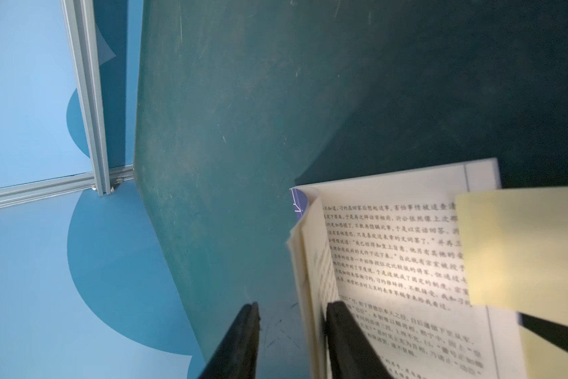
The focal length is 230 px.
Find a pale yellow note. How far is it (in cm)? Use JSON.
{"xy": [534, 236], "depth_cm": 9.5}
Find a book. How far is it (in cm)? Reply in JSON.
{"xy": [375, 244], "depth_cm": 15.1}
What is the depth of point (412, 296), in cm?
14.1
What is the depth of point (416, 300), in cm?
14.0
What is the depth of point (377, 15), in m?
0.120
